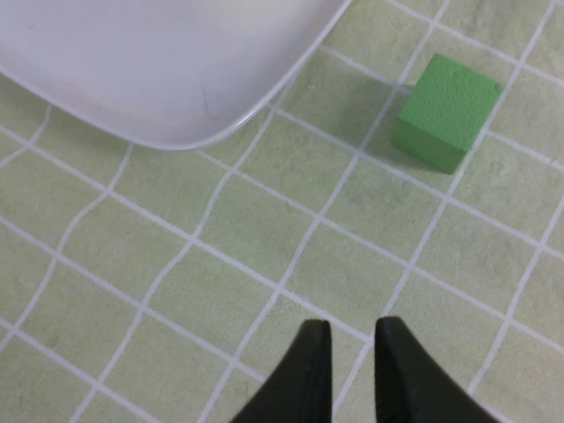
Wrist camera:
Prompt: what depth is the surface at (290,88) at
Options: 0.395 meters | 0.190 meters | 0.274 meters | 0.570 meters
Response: 0.274 meters

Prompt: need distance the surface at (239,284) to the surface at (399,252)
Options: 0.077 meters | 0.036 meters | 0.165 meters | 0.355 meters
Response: 0.077 meters

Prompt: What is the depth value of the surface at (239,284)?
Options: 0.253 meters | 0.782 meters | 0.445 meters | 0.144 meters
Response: 0.253 meters

